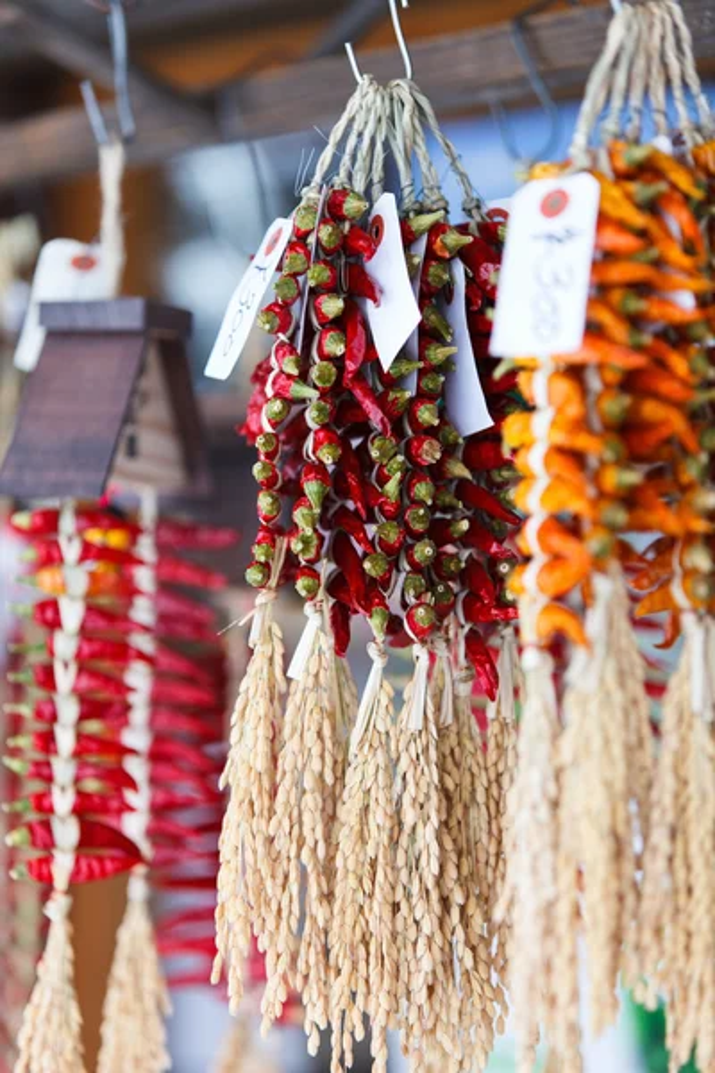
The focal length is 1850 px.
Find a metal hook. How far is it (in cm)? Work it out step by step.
Pixel: (538, 95)
Edge pixels: (524, 15), (533, 158)
Span in pixels = sqrt((533 - 524)**2 + (158 - 15)**2) = 143 px
Actual span ~ 6.6 cm
Distance = focal length * actual span / span in pixels = 1850 * 6.6 / 143 = 85.4 cm
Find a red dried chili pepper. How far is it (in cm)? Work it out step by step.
Pixel: (86, 837)
Edge pixels: (9, 834), (133, 843)
Span in pixels = sqrt((133 - 9)**2 + (843 - 834)**2) = 124 px
Actual span ~ 5.9 cm
Distance = focal length * actual span / span in pixels = 1850 * 5.9 / 124 = 88.0 cm
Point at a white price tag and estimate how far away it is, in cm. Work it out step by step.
Pixel: (546, 267)
Edge pixels: (526, 354), (565, 176)
Span in pixels = sqrt((565 - 526)**2 + (354 - 176)**2) = 182 px
Actual span ~ 6.3 cm
Distance = focal length * actual span / span in pixels = 1850 * 6.3 / 182 = 64.0 cm
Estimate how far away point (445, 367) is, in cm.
73.3
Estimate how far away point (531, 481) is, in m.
0.634
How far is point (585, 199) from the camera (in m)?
0.632
